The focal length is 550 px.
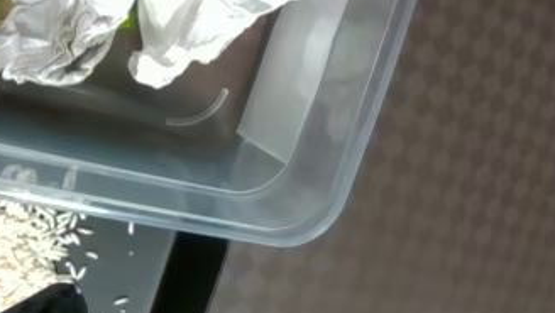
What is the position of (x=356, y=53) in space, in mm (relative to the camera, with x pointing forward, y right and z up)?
(185, 27, 35)

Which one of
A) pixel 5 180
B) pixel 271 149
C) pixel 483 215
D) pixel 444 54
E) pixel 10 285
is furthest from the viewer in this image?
pixel 483 215

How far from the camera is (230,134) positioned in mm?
260

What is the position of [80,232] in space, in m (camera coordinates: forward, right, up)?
(0.247, -0.083, -0.032)

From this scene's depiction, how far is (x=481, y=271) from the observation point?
0.344 metres

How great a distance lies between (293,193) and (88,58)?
8.3cm

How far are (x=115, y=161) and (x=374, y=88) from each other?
120mm

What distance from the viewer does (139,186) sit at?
0.167 m

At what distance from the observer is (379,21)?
0.178m

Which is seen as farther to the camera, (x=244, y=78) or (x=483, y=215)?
(x=483, y=215)

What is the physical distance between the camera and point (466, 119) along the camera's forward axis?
0.313 meters

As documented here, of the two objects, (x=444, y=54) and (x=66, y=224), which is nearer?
(x=66, y=224)

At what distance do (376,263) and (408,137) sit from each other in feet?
0.239

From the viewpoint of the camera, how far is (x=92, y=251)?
25.1 cm

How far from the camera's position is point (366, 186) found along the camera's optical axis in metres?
0.297

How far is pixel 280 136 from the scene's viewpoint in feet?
0.708

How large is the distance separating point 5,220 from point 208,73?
0.101 m

